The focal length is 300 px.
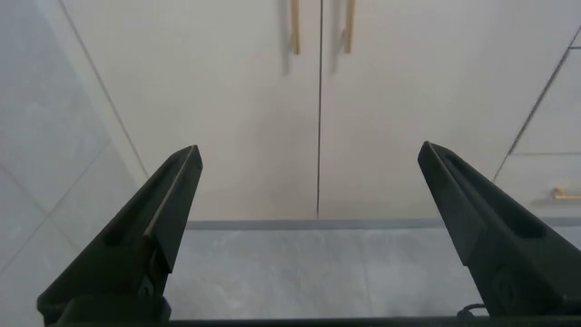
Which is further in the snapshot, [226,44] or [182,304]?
[182,304]

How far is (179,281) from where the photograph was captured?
0.797m

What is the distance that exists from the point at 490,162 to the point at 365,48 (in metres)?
0.397

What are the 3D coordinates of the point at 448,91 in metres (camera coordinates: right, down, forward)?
(0.292, -0.139, 0.531)

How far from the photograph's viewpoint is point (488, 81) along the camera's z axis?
515 mm

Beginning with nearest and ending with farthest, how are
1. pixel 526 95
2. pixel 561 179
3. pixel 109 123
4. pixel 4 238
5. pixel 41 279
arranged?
pixel 4 238 → pixel 41 279 → pixel 526 95 → pixel 109 123 → pixel 561 179

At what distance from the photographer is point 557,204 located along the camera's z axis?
733mm

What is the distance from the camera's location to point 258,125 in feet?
1.948

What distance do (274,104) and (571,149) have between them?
64.1cm

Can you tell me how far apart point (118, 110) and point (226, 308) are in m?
0.530

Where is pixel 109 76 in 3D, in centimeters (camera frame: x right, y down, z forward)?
(-32.7, -16.5, 52.8)

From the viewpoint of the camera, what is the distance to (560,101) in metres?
0.541

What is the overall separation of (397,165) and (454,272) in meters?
0.366

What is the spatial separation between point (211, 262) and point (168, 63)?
0.558 metres

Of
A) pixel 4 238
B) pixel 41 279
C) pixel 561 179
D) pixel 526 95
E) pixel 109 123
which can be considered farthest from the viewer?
pixel 561 179

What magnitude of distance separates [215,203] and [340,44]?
48.8cm

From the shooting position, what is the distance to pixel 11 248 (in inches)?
16.28

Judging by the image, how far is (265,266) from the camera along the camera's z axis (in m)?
0.819

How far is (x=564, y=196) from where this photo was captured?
696 millimetres

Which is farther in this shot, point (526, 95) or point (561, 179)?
point (561, 179)

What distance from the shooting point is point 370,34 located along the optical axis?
468mm

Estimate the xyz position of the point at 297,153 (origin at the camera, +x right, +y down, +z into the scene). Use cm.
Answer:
(1.7, -3.1, 63.9)
